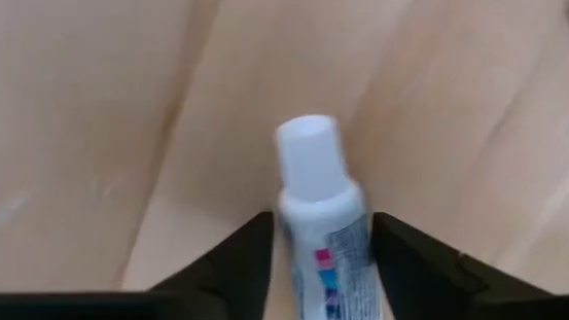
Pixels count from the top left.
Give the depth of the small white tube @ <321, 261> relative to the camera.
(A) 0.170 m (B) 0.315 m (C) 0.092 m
C
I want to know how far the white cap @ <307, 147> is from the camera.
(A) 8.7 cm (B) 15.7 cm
A
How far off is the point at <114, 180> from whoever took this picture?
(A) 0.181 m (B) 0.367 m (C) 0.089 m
C
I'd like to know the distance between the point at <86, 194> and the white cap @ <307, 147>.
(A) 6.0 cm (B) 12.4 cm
A
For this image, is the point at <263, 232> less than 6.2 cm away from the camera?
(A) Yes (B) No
B
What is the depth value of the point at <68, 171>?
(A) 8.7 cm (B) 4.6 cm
A
